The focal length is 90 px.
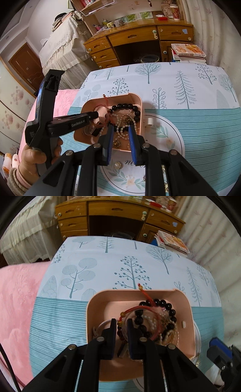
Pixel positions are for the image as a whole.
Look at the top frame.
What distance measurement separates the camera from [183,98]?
20.5 cm

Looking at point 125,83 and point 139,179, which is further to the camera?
point 125,83

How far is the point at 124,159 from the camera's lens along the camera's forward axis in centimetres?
18.3

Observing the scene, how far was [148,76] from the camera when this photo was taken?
29.2 centimetres

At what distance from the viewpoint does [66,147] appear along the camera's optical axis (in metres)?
0.258

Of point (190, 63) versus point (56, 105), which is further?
point (56, 105)

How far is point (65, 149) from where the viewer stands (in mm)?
255

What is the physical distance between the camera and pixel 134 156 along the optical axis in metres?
0.070

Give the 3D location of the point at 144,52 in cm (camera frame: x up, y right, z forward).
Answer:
(68.9, 31.7, 106.2)

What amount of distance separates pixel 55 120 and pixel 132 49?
1.257 meters

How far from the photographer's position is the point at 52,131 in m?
0.095

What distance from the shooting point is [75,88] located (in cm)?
156.0

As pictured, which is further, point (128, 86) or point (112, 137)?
point (128, 86)

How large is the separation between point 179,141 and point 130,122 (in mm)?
123

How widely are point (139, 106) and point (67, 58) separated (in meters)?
1.290

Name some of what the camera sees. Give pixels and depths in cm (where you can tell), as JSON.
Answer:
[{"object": "pink jewelry box", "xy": [140, 104]}, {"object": "black bead bracelet", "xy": [125, 106]}, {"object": "wooden desk", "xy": [135, 41], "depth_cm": 72.7}, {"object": "white plate", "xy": [170, 131], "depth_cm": 18.0}, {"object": "round brooch", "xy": [117, 165], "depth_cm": 17.9}]

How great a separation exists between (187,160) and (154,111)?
148mm

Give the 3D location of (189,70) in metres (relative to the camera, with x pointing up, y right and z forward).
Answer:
(0.117, 0.240, 0.239)
